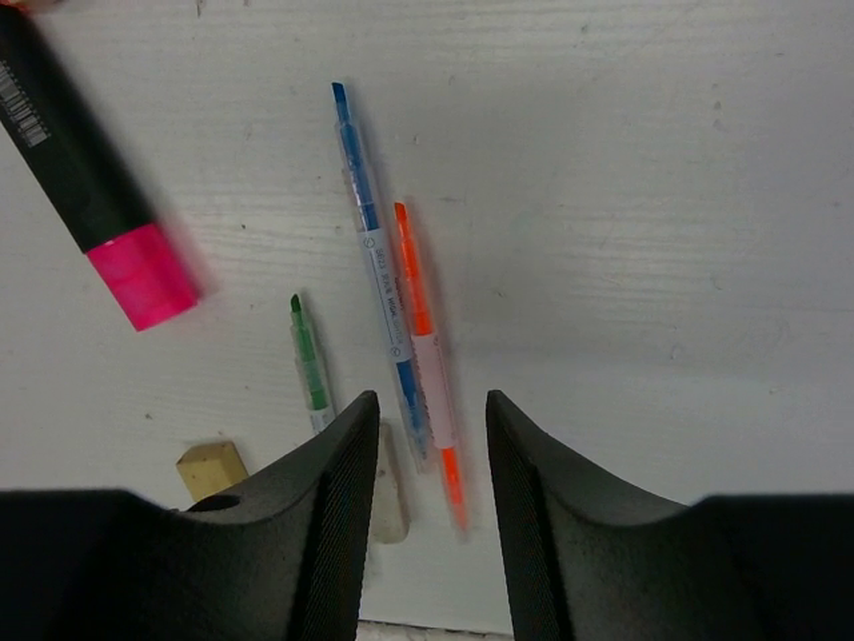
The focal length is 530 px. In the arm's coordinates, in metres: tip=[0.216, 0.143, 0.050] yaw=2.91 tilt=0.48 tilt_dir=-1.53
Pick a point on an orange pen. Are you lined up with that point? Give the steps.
Orange pen: at (420, 321)
Where the gripper would land: (451, 328)
Offset right in the image: about -0.010 m
Offset up in the image: about 0.005 m
Image right, in the arm's axes = (cos(yaw), sin(yaw)) = (cos(2.91), sin(2.91)) = (-0.973, 0.230)
Image up, in the arm's axes = (-sin(yaw), cos(yaw)) = (-0.230, -0.973)
Move = offset right * image right + offset up * image up = -0.010 * (-0.973, 0.230) + 0.005 * (-0.230, -0.973) = (0.009, -0.007) m
Goal = tip + move = (0.216, 0.143) + (0.009, -0.007) = (0.225, 0.136) m
Distance to move = sqrt(0.009^2 + (-0.007)^2) = 0.011 m
Lined up (within 0.02 m)? 0.011 < 0.02, so yes
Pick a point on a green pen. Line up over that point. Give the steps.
Green pen: at (308, 354)
Where the gripper would land: (451, 328)
Offset right in the image: about -0.053 m
Offset up in the image: about -0.010 m
Image right, in the arm's axes = (cos(yaw), sin(yaw)) = (cos(2.91), sin(2.91)) = (-0.973, 0.230)
Image up, in the arm's axes = (-sin(yaw), cos(yaw)) = (-0.230, -0.973)
Move = offset right * image right + offset up * image up = -0.053 * (-0.973, 0.230) + (-0.010) * (-0.230, -0.973) = (0.054, -0.002) m
Goal = tip + move = (0.216, 0.143) + (0.054, -0.002) = (0.270, 0.141) m
Distance to move = sqrt(0.054^2 + (-0.002)^2) = 0.054 m
Already lined up (within 0.02 m)? 0.054 >= 0.02, so no
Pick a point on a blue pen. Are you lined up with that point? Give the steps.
Blue pen: at (382, 287)
Where the gripper would land: (451, 328)
Offset right in the image: about -0.024 m
Offset up in the image: about 0.016 m
Image right, in the arm's axes = (cos(yaw), sin(yaw)) = (cos(2.91), sin(2.91)) = (-0.973, 0.230)
Image up, in the arm's axes = (-sin(yaw), cos(yaw)) = (-0.230, -0.973)
Move = offset right * image right + offset up * image up = -0.024 * (-0.973, 0.230) + 0.016 * (-0.230, -0.973) = (0.020, -0.021) m
Goal = tip + move = (0.216, 0.143) + (0.020, -0.021) = (0.236, 0.122) m
Distance to move = sqrt(0.020^2 + (-0.021)^2) = 0.029 m
Lined up (within 0.02 m)? 0.029 >= 0.02, so no
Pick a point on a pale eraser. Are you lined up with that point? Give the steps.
Pale eraser: at (390, 494)
Where the gripper would land: (451, 328)
Offset right in the image: about -0.024 m
Offset up in the image: about -0.072 m
Image right, in the arm's axes = (cos(yaw), sin(yaw)) = (cos(2.91), sin(2.91)) = (-0.973, 0.230)
Image up, in the arm's axes = (-sin(yaw), cos(yaw)) = (-0.230, -0.973)
Move = offset right * image right + offset up * image up = -0.024 * (-0.973, 0.230) + (-0.072) * (-0.230, -0.973) = (0.040, 0.065) m
Goal = tip + move = (0.216, 0.143) + (0.040, 0.065) = (0.256, 0.208) m
Distance to move = sqrt(0.040^2 + 0.065^2) = 0.076 m
Lined up (within 0.02 m)? 0.076 >= 0.02, so no
